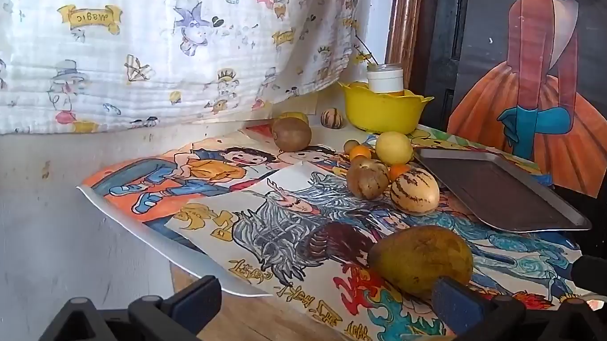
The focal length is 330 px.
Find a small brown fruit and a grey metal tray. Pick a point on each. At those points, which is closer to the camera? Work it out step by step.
Small brown fruit: pixel (290, 134), depth ≈ 50.2 cm
Grey metal tray: pixel (505, 198), depth ≈ 44.4 cm
Compare the depths: 44.4 < 50.2
Closer to the camera: grey metal tray
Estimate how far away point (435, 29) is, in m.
0.938
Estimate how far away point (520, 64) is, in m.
0.851
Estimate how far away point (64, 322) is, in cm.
6.5
